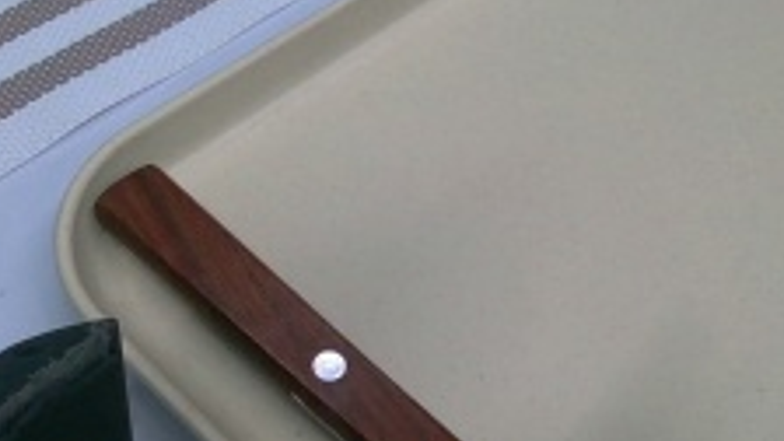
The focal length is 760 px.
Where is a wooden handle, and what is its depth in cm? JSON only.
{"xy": [148, 211], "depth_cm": 15.4}
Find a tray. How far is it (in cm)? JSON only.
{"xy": [726, 124], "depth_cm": 19.9}
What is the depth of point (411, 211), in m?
0.17
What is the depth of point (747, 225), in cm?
18.1
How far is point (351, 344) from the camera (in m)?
0.14
